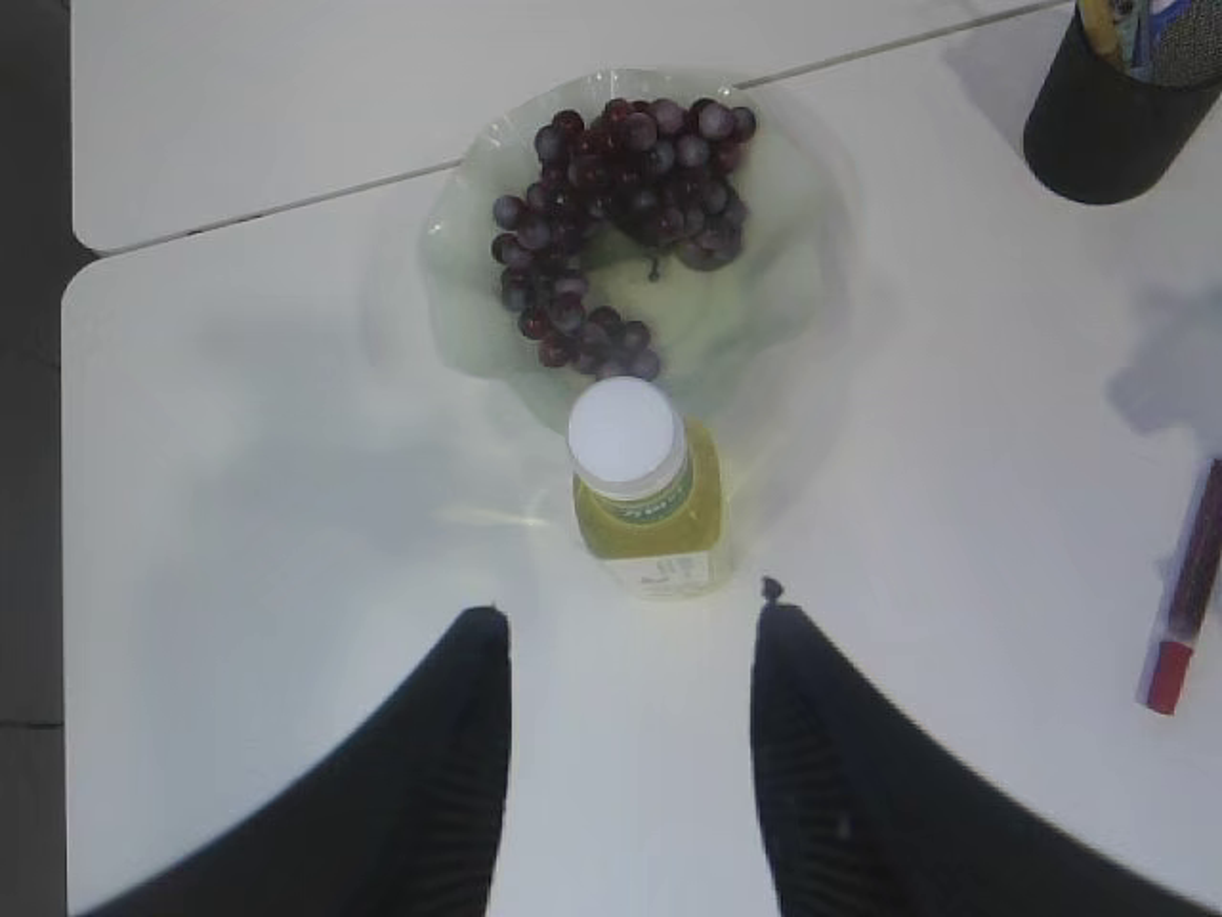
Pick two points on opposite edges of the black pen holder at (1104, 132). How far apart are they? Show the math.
Actual size: about 7.5 cm
Opposite edges: (1040, 92), (1176, 154)
Apparent size = sqrt((1176 - 1040)^2 + (154 - 92)^2) = 149 px
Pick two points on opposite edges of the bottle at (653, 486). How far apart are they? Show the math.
Actual size: about 5.8 cm
Opposite edges: (575, 495), (718, 479)
Apparent size = sqrt((718 - 575)^2 + (495 - 479)^2) = 144 px
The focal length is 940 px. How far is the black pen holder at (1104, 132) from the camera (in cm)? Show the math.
Distance = focal length * actual size / apparent size = 940 * 7.5 / 149 = 47.3 cm
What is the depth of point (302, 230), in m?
0.61
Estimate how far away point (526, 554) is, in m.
0.52
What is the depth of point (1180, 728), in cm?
44.3
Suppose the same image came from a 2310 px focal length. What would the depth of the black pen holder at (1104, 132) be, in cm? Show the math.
Distance = focal length * actual size / apparent size = 2310 * 7.5 / 149 = 116.3 cm
